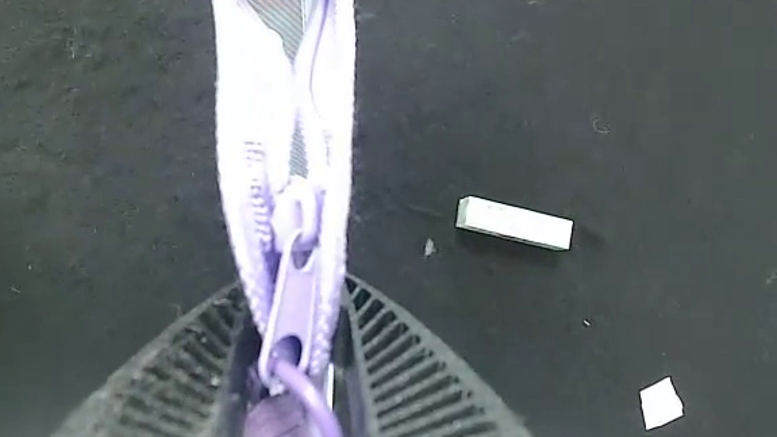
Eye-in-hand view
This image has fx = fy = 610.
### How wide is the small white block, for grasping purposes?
19 mm

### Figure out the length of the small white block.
63 mm

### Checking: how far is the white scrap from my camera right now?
332 mm

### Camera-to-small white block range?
324 mm

